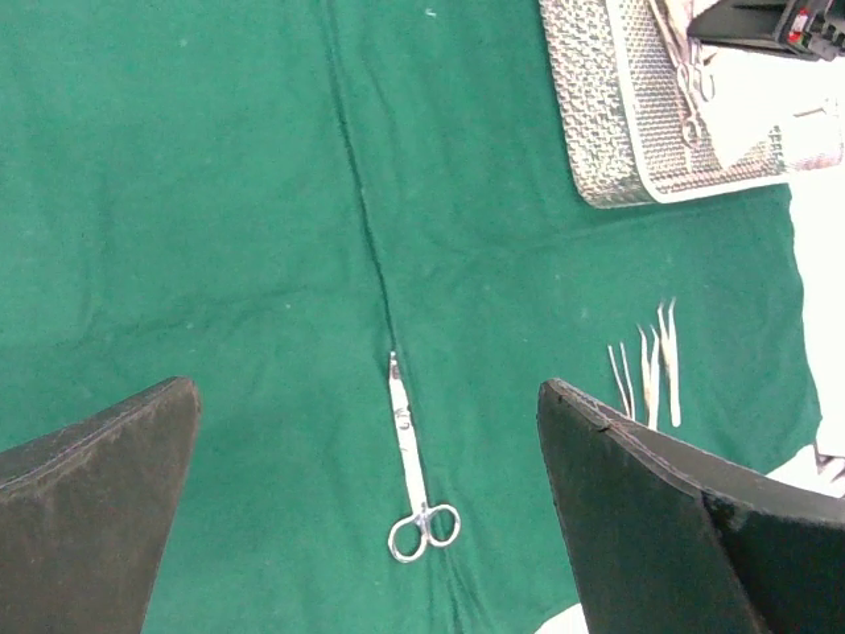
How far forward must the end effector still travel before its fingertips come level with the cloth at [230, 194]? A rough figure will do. 18 centimetres.
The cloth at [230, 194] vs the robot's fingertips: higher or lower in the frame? Higher.
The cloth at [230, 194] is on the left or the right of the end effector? Left.
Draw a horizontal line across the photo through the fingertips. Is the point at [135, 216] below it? No.
